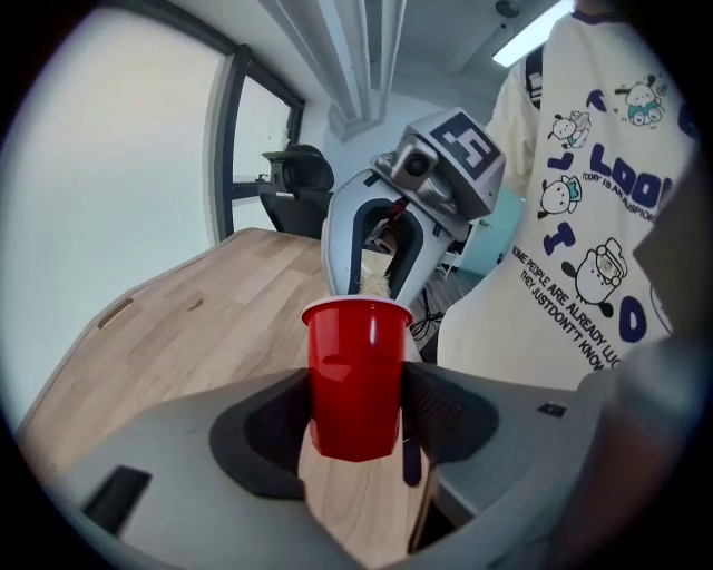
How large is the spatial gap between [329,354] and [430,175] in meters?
0.140

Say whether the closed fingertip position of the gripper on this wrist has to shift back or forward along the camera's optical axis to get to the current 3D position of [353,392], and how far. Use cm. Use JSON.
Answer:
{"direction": "back", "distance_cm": 4.2}

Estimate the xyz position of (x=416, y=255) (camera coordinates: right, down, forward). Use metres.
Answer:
(0.044, -0.017, 0.116)

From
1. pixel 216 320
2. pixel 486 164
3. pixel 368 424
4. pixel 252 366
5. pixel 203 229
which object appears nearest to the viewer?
pixel 368 424

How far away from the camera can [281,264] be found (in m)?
0.512

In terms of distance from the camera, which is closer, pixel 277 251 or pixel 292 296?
pixel 292 296

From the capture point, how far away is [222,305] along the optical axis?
31.5cm

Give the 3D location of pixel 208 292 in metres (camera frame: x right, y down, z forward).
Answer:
(-0.358, 0.031, 0.336)

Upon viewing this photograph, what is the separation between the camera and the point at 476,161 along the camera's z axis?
3.81 inches

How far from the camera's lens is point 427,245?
119 mm

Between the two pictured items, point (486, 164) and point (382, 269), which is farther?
point (382, 269)

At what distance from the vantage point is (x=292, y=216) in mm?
757

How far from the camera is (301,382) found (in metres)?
0.073

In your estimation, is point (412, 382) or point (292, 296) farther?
point (292, 296)

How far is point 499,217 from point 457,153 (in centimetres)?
336.0

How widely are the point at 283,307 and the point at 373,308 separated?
0.327 metres

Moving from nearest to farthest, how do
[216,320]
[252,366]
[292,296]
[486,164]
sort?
[486,164], [252,366], [216,320], [292,296]

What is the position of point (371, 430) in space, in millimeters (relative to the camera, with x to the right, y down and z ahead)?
(8, 72, 64)

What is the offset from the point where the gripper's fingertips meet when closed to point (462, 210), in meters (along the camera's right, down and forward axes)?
(0.086, -0.113, 0.015)

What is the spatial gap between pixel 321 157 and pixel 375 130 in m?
2.145

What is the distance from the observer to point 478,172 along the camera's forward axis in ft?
0.321

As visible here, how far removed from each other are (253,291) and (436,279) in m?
2.535

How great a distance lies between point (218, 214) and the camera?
2.586ft

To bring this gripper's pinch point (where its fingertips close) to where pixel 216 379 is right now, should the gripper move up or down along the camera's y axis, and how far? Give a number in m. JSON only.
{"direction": "down", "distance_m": 0.099}

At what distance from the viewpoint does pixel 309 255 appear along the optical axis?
0.599 meters

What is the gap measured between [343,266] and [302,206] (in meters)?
0.687

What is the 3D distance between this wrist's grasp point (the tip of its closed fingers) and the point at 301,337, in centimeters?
22.6
